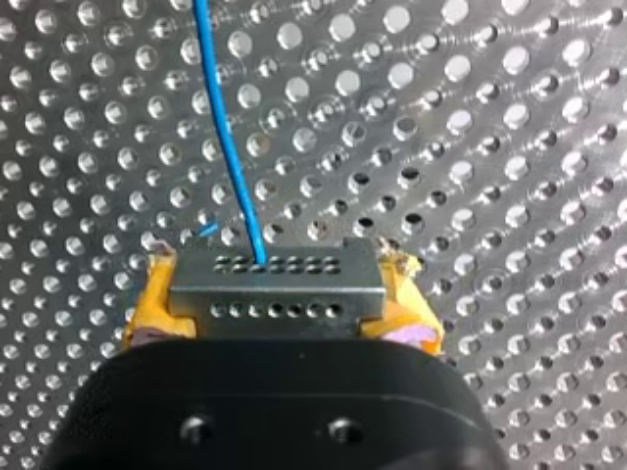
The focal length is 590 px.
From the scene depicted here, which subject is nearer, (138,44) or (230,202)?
(138,44)

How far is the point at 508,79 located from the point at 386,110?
0.044 meters

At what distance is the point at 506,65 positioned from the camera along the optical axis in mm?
218

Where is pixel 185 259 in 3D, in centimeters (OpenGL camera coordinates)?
(-2.8, -0.5, -12.4)

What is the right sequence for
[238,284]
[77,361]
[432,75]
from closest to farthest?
[238,284], [432,75], [77,361]

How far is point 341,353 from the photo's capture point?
0.283ft

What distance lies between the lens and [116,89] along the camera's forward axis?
244 mm

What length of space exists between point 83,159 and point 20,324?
107 millimetres

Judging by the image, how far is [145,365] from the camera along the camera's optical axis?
0.083 meters

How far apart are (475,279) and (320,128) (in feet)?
0.300

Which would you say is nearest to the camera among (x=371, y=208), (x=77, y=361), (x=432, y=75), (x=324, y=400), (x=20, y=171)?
(x=324, y=400)

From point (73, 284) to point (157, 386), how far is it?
0.765ft

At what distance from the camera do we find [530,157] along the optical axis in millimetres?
230

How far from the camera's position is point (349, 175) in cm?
24.4

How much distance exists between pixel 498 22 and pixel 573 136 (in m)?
0.050

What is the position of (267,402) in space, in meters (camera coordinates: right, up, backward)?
(-0.006, -0.022, -0.077)

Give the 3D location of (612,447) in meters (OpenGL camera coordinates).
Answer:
(0.136, -0.097, -0.277)

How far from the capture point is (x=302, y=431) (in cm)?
7.3

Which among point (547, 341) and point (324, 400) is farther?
point (547, 341)

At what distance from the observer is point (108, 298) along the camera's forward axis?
0.957 ft

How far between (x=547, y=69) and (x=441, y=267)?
0.087 metres

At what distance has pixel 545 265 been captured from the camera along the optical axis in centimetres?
24.7

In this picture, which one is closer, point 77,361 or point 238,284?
point 238,284
